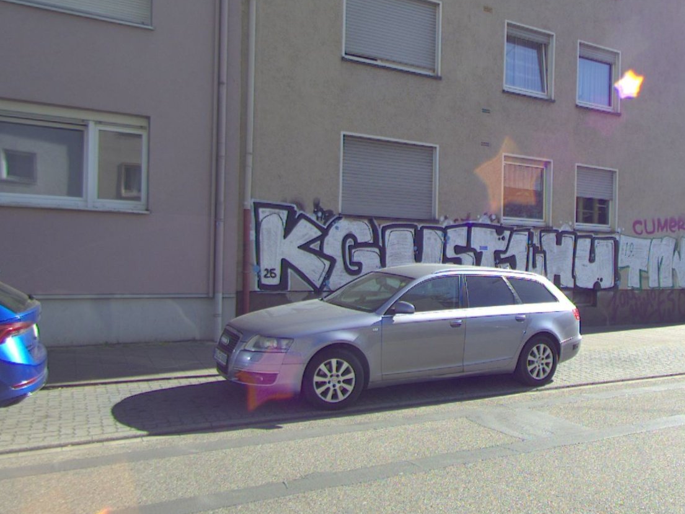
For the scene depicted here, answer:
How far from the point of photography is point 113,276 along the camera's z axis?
9756 millimetres

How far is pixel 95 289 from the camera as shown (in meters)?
9.70

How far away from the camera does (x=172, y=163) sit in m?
10.1

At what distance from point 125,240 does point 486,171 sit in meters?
7.01

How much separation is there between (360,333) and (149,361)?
322 cm

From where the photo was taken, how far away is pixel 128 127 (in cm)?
1008

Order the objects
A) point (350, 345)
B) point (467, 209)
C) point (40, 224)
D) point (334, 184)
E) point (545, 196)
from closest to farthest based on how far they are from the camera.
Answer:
point (350, 345), point (40, 224), point (334, 184), point (467, 209), point (545, 196)

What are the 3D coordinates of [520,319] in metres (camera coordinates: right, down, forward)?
(2.25, 0.76, 7.48)

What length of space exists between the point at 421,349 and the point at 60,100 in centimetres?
644

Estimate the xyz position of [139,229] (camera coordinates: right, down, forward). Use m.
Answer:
(-3.09, -0.40, 9.90)

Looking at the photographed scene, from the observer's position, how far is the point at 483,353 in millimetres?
7221

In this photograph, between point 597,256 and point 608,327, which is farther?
point 597,256

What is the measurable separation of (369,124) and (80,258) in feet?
17.5

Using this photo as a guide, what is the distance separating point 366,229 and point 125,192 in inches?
161

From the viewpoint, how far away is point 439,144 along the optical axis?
39.7 feet

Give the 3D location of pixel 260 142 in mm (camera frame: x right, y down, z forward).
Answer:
(-1359, -1866, 10697)

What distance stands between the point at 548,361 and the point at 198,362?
4.57 metres

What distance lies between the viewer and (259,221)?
10698 mm

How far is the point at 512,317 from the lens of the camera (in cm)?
745

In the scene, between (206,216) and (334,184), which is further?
(334,184)

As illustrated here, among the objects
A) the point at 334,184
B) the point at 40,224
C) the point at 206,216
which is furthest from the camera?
the point at 334,184

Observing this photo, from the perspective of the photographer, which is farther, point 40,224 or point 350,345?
point 40,224

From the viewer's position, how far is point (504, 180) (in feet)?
42.5
